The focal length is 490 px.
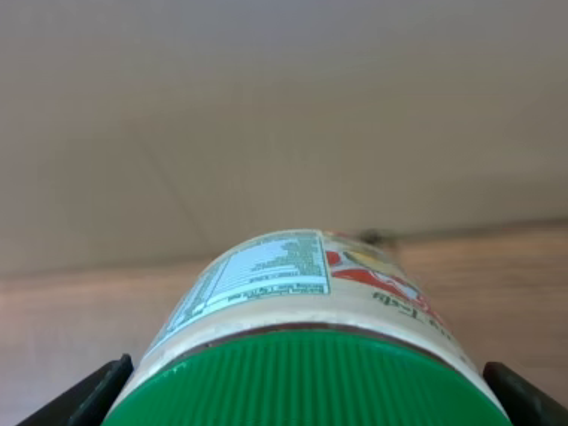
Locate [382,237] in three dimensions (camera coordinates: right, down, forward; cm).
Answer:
(6.3, 1.5, 30.4)

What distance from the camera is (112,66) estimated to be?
8.10 inches

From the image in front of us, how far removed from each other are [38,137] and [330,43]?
0.495 feet

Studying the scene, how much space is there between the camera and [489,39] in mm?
188

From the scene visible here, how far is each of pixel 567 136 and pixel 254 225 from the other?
0.581ft

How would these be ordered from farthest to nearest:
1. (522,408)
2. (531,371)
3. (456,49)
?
(531,371) → (456,49) → (522,408)

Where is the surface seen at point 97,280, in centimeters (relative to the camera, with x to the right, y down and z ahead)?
(-13.0, 4.7, 34.5)

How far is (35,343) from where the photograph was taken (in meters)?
0.33

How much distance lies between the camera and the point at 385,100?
215mm

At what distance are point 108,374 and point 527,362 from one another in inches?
8.83

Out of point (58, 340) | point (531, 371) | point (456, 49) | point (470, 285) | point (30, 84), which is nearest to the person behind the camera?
point (456, 49)

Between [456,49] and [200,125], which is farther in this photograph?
[200,125]

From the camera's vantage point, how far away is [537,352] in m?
0.24

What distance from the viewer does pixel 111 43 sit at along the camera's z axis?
0.646ft

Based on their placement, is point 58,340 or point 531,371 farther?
point 58,340

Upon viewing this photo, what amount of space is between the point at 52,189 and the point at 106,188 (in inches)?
1.22

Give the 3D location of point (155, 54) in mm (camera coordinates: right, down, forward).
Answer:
(-52, -65, 200)

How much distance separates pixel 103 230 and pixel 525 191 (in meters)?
0.25

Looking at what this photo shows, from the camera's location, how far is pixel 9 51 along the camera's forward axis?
202 millimetres

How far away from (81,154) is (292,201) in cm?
11.4

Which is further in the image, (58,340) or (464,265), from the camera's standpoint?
(58,340)

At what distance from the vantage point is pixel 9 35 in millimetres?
195

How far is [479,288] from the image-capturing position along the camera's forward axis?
0.888ft
